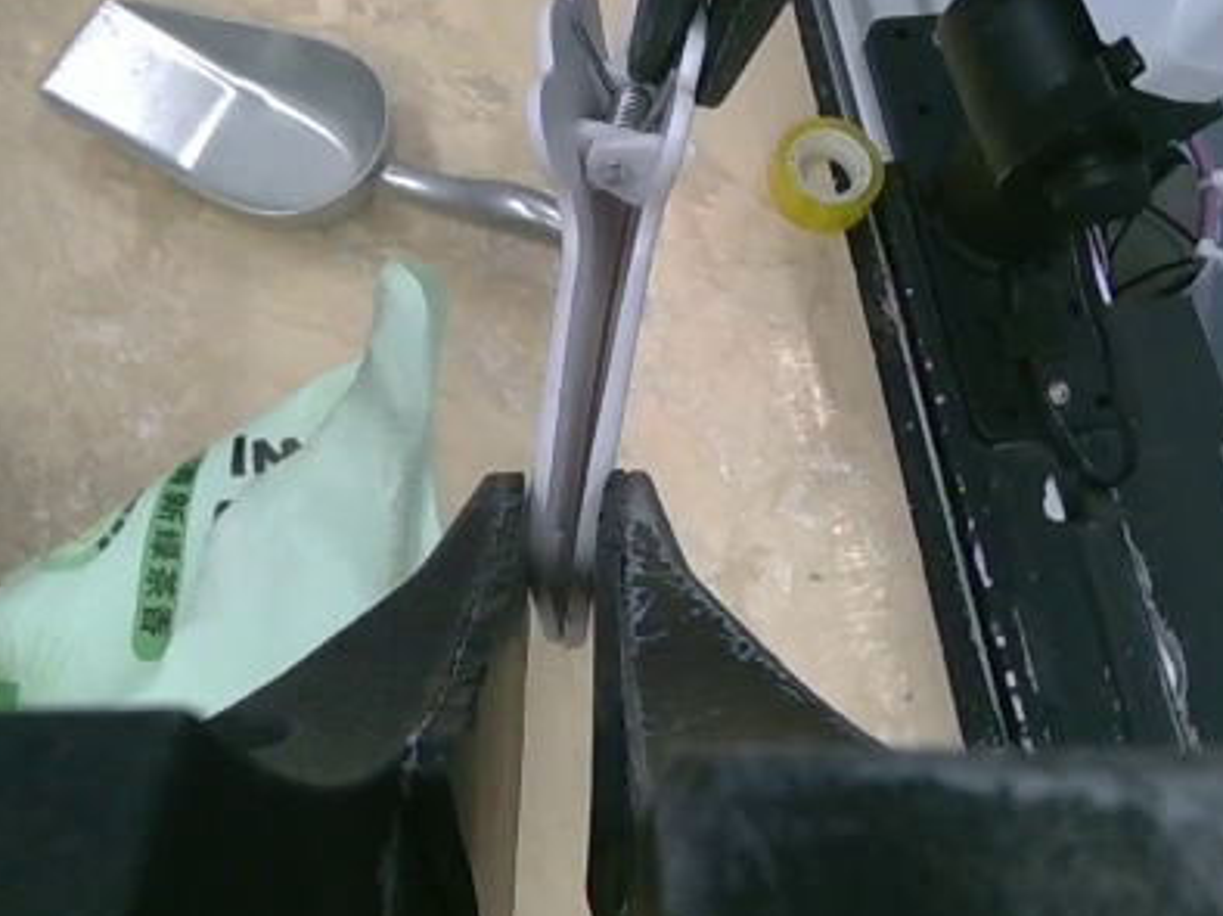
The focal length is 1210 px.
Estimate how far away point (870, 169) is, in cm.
51.1
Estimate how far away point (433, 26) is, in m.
0.54
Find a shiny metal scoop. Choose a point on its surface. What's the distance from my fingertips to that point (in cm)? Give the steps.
Where the fingertips would meet: pixel (569, 502), depth ≈ 14.8 cm
Shiny metal scoop: pixel (234, 119), depth ≈ 49.8 cm
Ahead = object depth - fingertip depth = 49.8 - 14.8 = 35.0 cm
Right of the fingertips ≈ -15.8 cm
Down from the fingertips ≈ -9.9 cm
Distance = √(ahead² + right² + down²) = √(35.0² + (-15.8)² + (-9.9)²) = 39.7 cm
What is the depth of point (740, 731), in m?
0.08
